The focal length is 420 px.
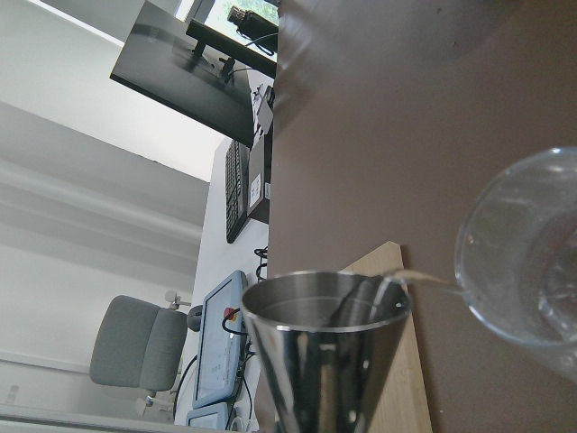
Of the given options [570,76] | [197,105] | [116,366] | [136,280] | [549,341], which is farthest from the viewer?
[136,280]

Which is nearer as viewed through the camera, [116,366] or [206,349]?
[206,349]

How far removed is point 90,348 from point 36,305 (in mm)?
372

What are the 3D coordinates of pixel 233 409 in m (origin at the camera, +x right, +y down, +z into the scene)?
(-0.117, 0.399, 0.875)

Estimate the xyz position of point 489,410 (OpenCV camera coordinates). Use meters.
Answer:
(0.154, 0.148, 0.322)

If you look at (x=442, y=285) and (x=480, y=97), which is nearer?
(x=442, y=285)

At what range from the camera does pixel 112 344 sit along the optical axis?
2113mm

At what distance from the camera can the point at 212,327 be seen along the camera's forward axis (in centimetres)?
108.8

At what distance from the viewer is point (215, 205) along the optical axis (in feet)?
5.031

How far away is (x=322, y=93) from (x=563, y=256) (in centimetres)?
66.9

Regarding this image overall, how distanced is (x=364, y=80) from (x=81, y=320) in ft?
7.465

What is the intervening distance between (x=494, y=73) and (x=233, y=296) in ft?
2.518

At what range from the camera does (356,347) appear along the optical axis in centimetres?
18.7

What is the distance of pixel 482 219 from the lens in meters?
0.151

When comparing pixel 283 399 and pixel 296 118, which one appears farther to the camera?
pixel 296 118

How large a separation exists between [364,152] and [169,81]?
0.517 metres

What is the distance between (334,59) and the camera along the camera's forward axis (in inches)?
30.89

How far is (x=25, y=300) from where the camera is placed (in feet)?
7.368

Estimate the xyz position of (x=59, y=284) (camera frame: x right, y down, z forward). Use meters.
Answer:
(-1.309, 0.374, 2.385)

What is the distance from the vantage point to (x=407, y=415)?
1.204 ft

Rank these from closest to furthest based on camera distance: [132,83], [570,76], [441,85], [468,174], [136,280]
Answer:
1. [570,76]
2. [468,174]
3. [441,85]
4. [132,83]
5. [136,280]

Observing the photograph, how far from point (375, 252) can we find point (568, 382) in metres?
0.228

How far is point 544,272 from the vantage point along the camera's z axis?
0.160m
